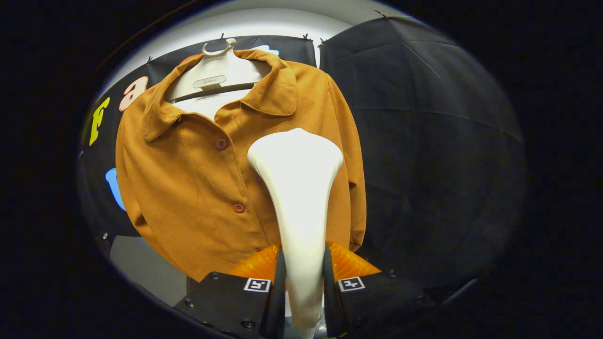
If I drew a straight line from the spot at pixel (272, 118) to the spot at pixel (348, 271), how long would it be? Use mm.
204 mm

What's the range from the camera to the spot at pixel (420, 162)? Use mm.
470 mm

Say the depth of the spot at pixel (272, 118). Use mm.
187 mm

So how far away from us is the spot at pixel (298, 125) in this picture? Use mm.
199 mm

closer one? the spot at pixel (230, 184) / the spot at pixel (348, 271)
The spot at pixel (348, 271)

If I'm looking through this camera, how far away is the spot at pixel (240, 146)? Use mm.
178 mm

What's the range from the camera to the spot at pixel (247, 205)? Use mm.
192 mm

